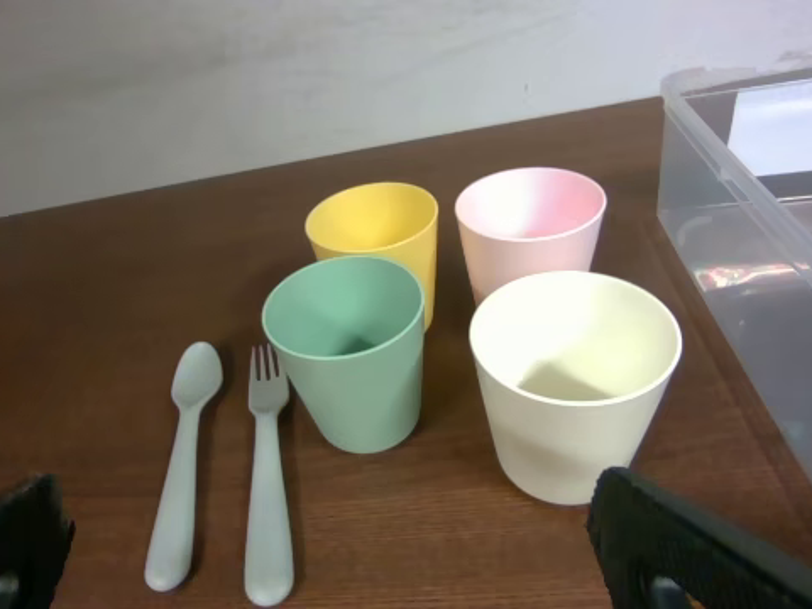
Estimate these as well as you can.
offset fingertips→the grey plastic fork, gripper frame, all three axes
Reply in plain English.
The move that takes the tool tip to the grey plastic fork, in its own frame, is 1.2 inches left, 5.6 inches down and 3.9 inches forward.

Where's the spoon relative to the claw, left or right? Reply in plain English.
From the hand's current position, the spoon is to the left.

Give the along-axis distance from the fingertip plane to the spoon. Reply in plain English.
The spoon lies ahead of the gripper tips, along the gripper axis, by 9.0 inches.

